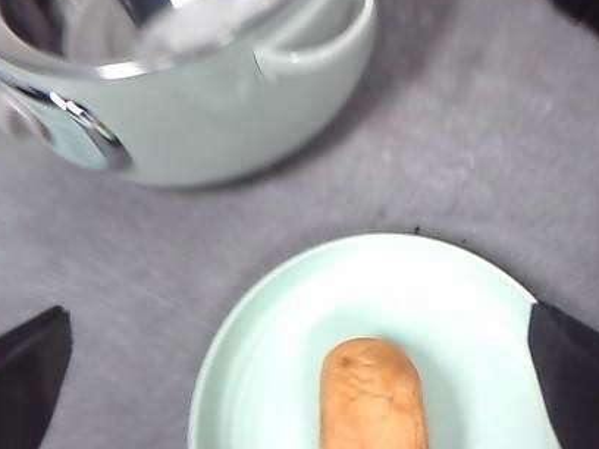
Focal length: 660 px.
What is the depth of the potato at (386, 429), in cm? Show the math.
Physical size ≈ 4.7 cm
Endpoints: (322, 431), (425, 428)
Apparent size = √((425 - 322)² + (431 - 428)²) = 103 px
Depth = focal length × physical size / apparent size = 660 × 4.7 / 103 = 30.1 cm
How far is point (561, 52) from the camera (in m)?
0.444
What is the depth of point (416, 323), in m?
0.366
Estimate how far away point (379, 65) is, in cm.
46.8
